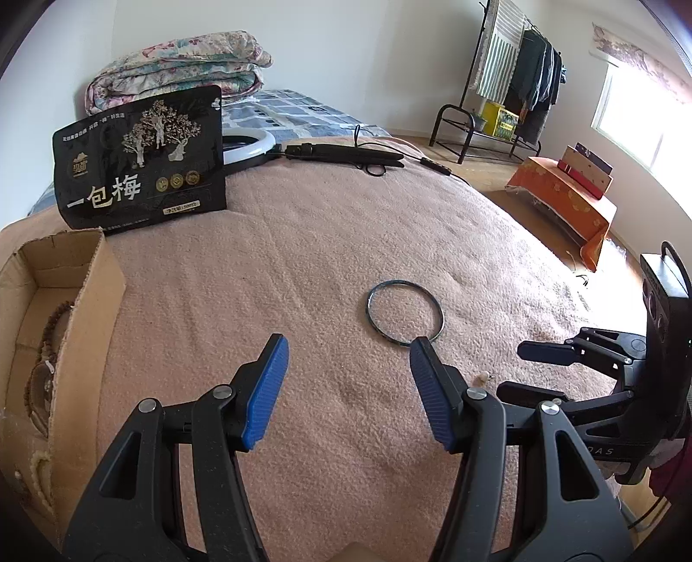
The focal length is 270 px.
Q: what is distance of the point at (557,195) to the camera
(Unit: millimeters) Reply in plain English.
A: From the lens, the point at (557,195) is about 1156 mm away.
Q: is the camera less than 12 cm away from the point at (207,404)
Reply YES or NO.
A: YES
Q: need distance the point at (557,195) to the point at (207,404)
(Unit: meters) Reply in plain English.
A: The distance of the point at (557,195) from the point at (207,404) is about 1.748 m.
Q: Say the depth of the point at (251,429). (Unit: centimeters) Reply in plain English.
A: The point at (251,429) appears at a camera distance of 6.5 cm.
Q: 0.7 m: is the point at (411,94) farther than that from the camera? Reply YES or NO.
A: YES
